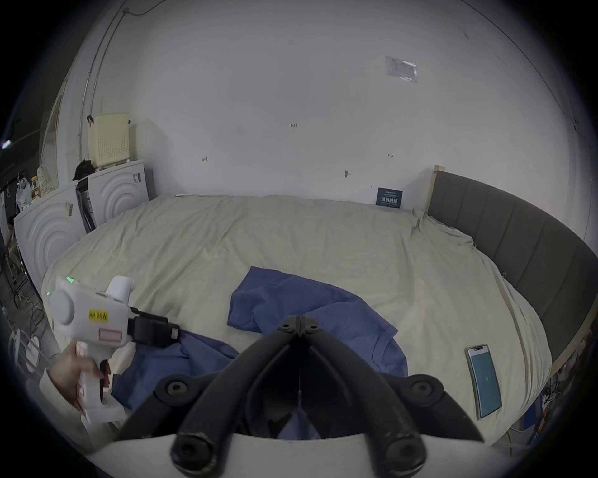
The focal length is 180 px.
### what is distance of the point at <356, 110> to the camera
32.9 in

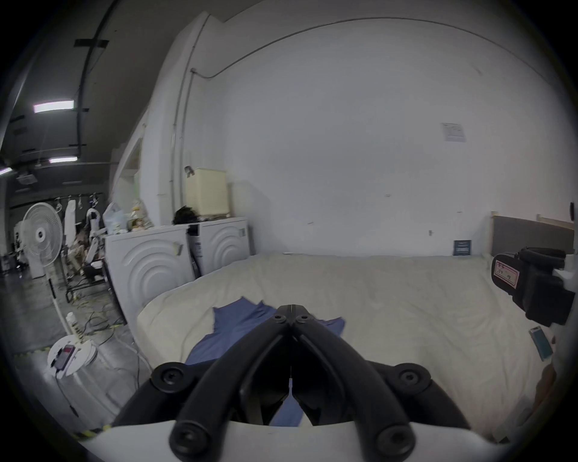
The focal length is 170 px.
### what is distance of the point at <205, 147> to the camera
77.7 in

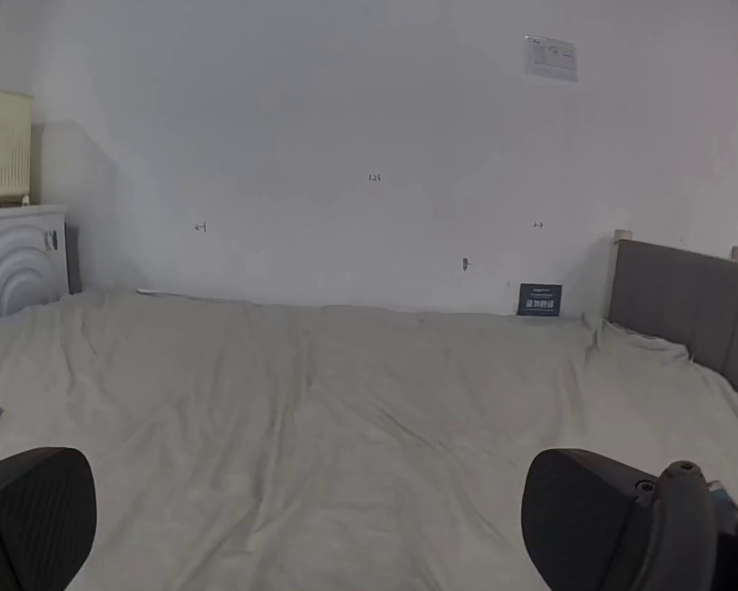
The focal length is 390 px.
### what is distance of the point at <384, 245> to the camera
53.0 in

